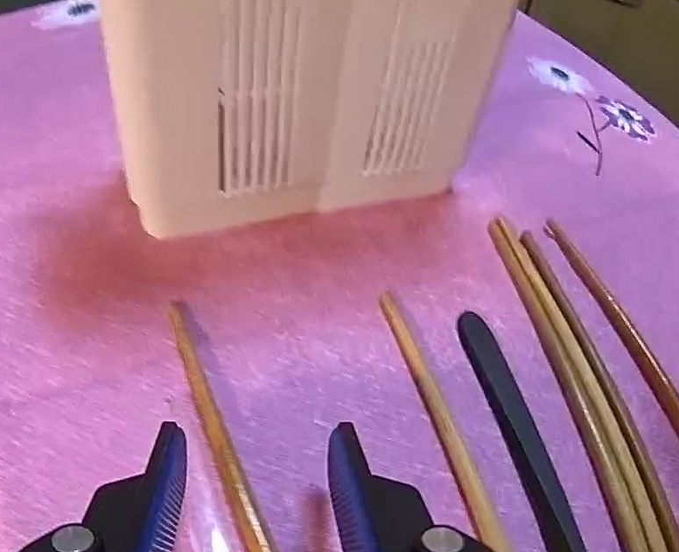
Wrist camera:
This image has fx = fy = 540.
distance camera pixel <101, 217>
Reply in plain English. The z-distance from the camera to pixel <101, 217> is 191 millimetres.
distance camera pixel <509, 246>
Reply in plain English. The z-distance from the camera to pixel <509, 246> is 213 millimetres.
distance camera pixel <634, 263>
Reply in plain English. The z-distance from the camera to pixel <634, 263> is 223 millimetres.
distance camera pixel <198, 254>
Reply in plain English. The z-distance from the camera to pixel <198, 254> is 185 millimetres.
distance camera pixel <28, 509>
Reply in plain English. The z-distance from the camera to pixel <28, 509> is 116 millimetres.
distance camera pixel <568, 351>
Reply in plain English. The z-distance from the camera to pixel <568, 351> is 180 millimetres.
